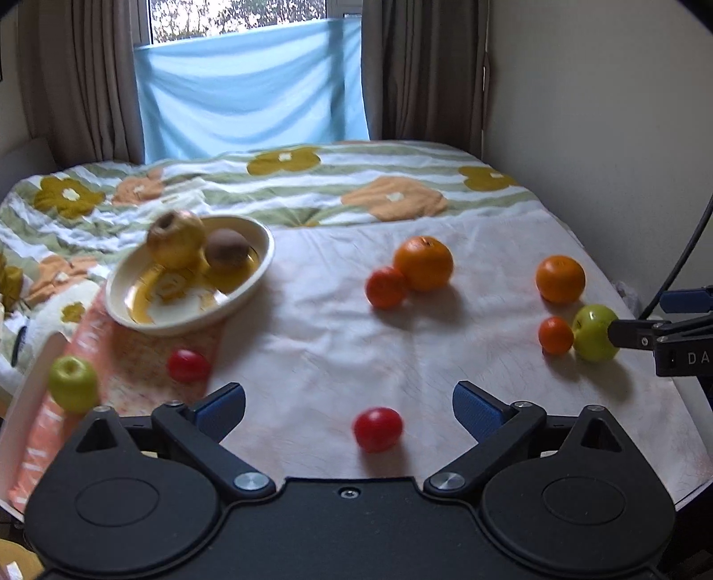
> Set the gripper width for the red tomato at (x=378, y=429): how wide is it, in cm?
roughly 3.4 cm
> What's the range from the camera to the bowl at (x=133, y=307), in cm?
roughly 31.0 cm
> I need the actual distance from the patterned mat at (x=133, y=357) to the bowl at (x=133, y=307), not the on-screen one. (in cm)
roughly 6.9 cm
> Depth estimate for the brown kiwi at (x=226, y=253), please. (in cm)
roughly 32.9 cm
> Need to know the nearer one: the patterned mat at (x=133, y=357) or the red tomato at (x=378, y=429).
the red tomato
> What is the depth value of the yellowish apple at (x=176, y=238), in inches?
roughly 12.6 in
